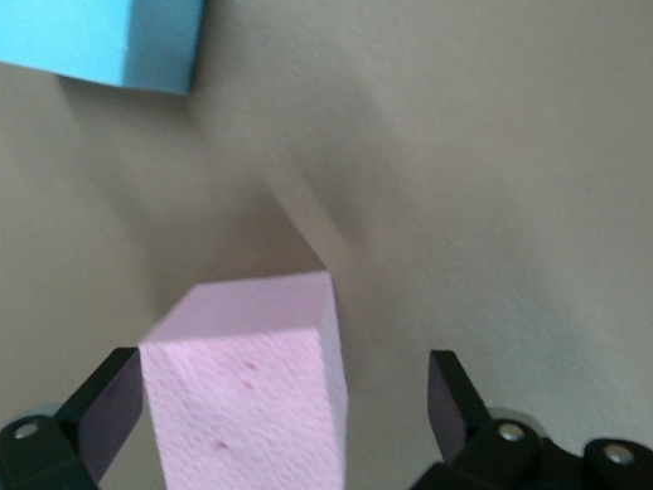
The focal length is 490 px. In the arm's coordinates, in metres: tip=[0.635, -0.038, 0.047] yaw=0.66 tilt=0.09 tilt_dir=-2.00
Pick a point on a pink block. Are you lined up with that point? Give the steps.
Pink block: at (245, 377)
Spot straight below the gripper: (284, 377)
Error right in the image ≈ -0.011 m
Error up in the image ≈ 0.005 m
Image right, in the arm's axes = (cos(yaw), sin(yaw)) = (cos(0.66), sin(0.66)) = (0.790, 0.613)
Image up, in the arm's axes = (-sin(yaw), cos(yaw)) = (-0.613, 0.790)
Move = error right · image right + error up · image up = -0.011 · (0.790, 0.613) + 0.005 · (-0.613, 0.790) = (-0.012, -0.003) m
Goal = tip + move = (0.635, -0.038) + (-0.012, -0.003) = (0.623, -0.041) m
Distance to move = √((-0.012)² + (-0.003)²) = 0.012 m
Lined up (within 0.02 m)? 0.012 < 0.02, so yes
